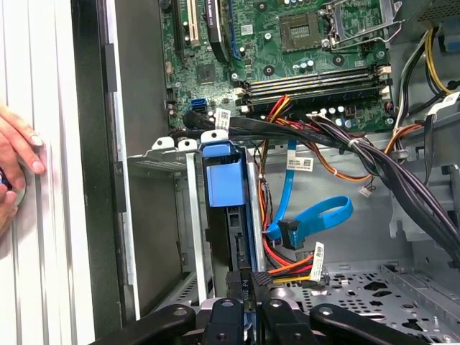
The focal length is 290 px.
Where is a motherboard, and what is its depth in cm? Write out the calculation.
Location: (238, 54)
Opposite edges: (165, 66), (388, 66)
Apparent span = 388 − 165 = 223 px
Real span ≈ 24.0 cm
Distance = focal length × real span / apparent span = 290 × 24.0 / 223 = 31.2 cm
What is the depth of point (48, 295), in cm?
36.9
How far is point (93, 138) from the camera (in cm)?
17.4
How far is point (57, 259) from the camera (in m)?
0.370
